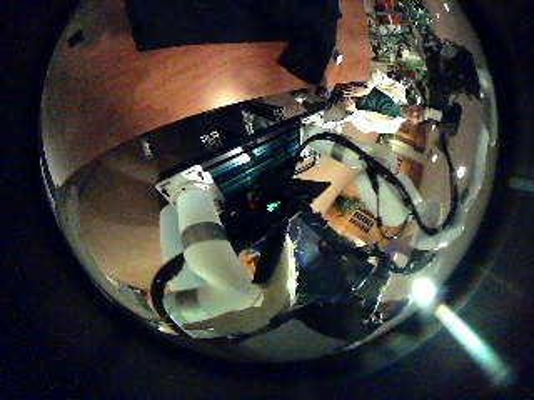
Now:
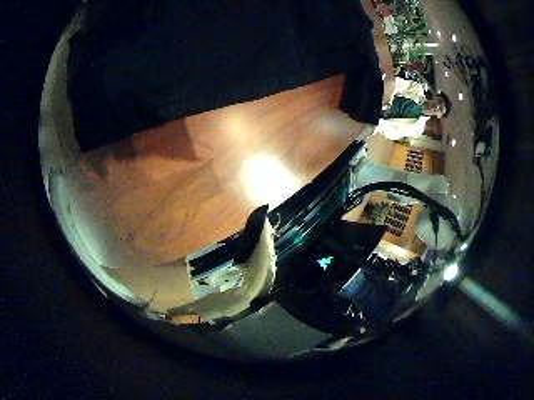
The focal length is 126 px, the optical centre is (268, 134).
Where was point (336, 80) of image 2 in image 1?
[276, 45]
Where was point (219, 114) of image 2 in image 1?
[202, 47]
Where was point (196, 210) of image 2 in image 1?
[179, 88]
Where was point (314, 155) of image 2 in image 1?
[251, 82]
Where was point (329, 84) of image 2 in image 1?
[269, 45]
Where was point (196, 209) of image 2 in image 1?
[180, 87]
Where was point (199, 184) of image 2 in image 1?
[186, 74]
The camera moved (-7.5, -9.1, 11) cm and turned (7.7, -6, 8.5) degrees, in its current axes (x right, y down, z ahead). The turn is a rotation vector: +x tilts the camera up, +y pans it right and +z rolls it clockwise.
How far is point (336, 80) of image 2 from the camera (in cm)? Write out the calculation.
In image 1: (276, 45)
Lens distortion: too large to triangulate
Depth by eye ≈ 14.9 cm
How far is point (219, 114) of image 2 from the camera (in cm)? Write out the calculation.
In image 1: (202, 47)
Lens distortion: too large to triangulate
Depth by eye ≈ 8.4 cm
